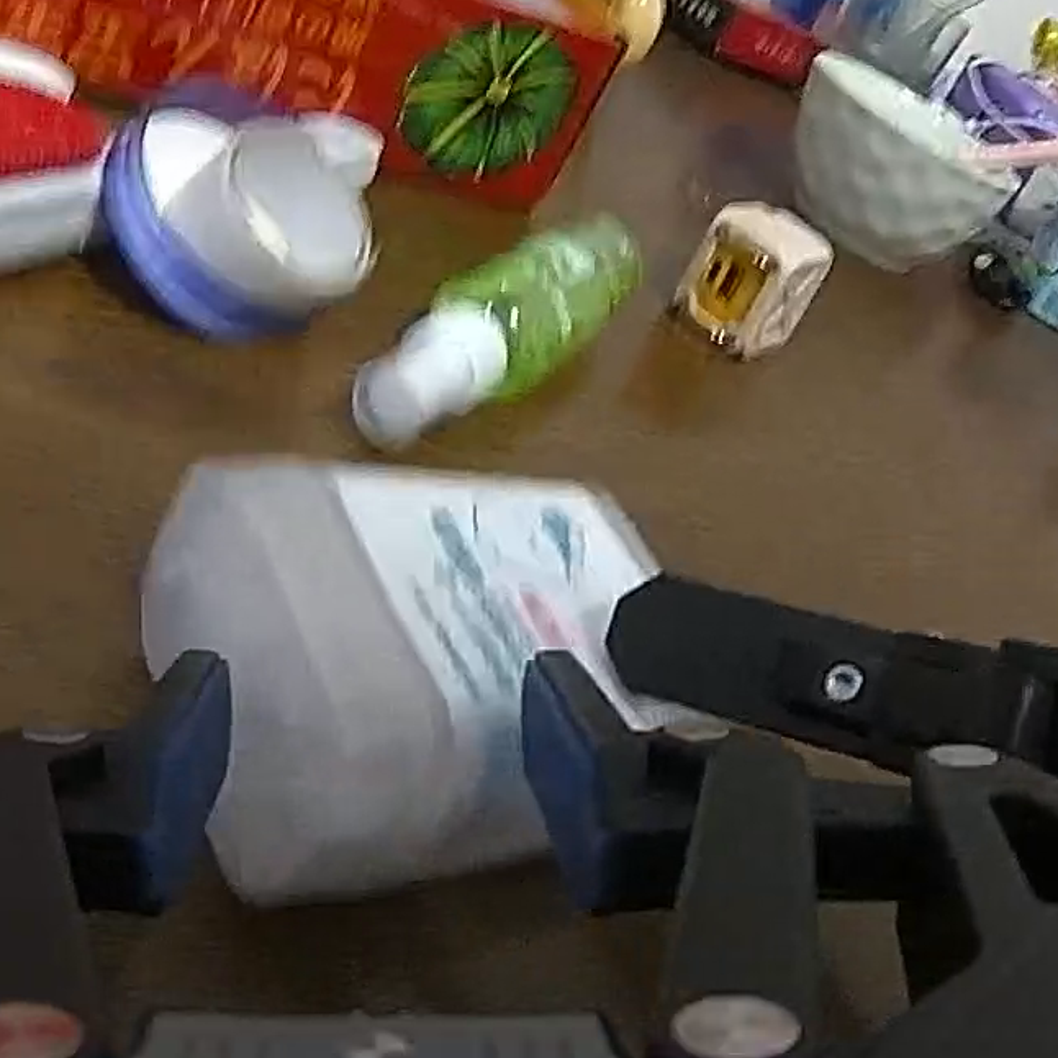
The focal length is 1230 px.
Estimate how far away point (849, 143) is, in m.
0.53
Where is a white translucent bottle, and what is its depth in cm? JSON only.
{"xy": [388, 660], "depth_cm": 15.6}
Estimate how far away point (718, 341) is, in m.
0.40
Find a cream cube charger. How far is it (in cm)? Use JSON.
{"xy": [750, 280], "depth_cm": 39.1}
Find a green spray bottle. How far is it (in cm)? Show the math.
Pixel: (503, 325)
Endpoints: (462, 275), (526, 392)
Size in pixels = √((526 - 462)² + (392 - 275)²) = 133 px
True size ≈ 3.2 cm
Depth = focal length · true size / size in pixels = 1230 · 3.2 / 133 = 29.6 cm
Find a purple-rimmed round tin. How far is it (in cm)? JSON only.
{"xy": [223, 226], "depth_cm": 27.3}
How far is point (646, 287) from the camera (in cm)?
41.6
